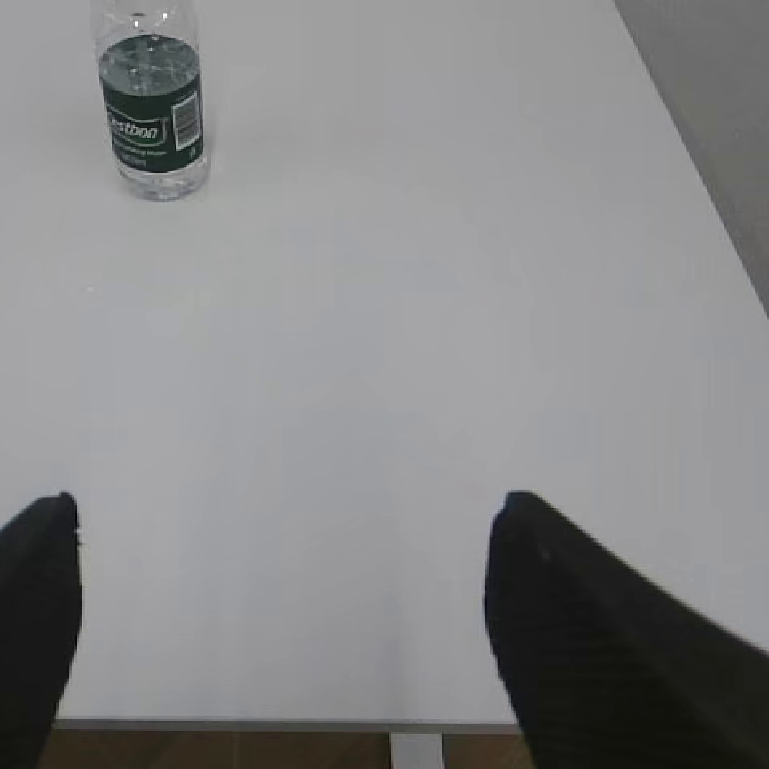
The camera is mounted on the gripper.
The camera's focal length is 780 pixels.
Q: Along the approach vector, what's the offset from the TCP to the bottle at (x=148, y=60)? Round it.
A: 35 cm.
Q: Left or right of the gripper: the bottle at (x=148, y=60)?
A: Left.
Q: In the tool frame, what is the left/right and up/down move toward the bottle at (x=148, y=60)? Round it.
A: Left: 6 cm, then up: 4 cm.
